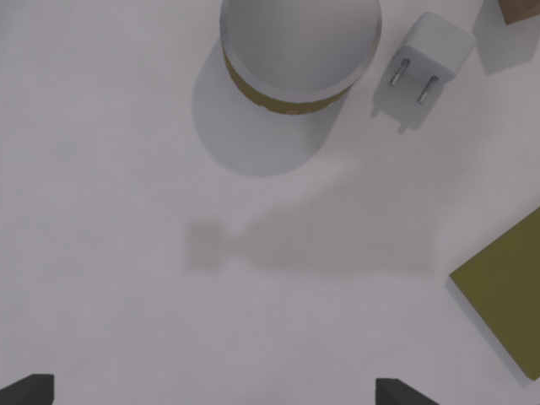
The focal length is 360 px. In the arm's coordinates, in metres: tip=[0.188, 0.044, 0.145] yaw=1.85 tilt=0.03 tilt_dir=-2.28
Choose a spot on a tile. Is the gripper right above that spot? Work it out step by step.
Tile: at (536, 288)
Going straight down, the gripper lands at: (230, 295)
Offset right in the image: about 0.179 m
Offset up in the image: about 0.008 m
Image right, in the arm's axes = (cos(yaw), sin(yaw)) = (cos(1.85), sin(1.85)) = (-0.276, 0.961)
Image up, in the arm's axes = (-sin(yaw), cos(yaw)) = (-0.961, -0.276)
Move = offset right * image right + offset up * image up = 0.179 * (-0.276, 0.961) + 0.008 * (-0.961, -0.276) = (-0.057, 0.170) m
Target = tip + move = (0.188, 0.044) + (-0.057, 0.170) = (0.131, 0.214) m
Length of the move = sqrt((-0.057)^2 + 0.170^2) = 0.179 m
Lined up (within 0.02 m)? 0.179 >= 0.02, so no
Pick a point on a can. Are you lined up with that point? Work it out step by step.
Can: at (298, 50)
Going straight down, the gripper lands at: (230, 295)
Offset right in the image: about 0.034 m
Offset up in the image: about 0.135 m
Image right, in the arm's axes = (cos(yaw), sin(yaw)) = (cos(1.85), sin(1.85)) = (-0.276, 0.961)
Image up, in the arm's axes = (-sin(yaw), cos(yaw)) = (-0.961, -0.276)
Move = offset right * image right + offset up * image up = 0.034 * (-0.276, 0.961) + 0.135 * (-0.961, -0.276) = (-0.139, -0.005) m
Target = tip + move = (0.188, 0.044) + (-0.139, -0.005) = (0.049, 0.039) m
Length of the move = sqrt((-0.139)^2 + (-0.005)^2) = 0.139 m
Lined up (within 0.02 m)? 0.139 >= 0.02, so no
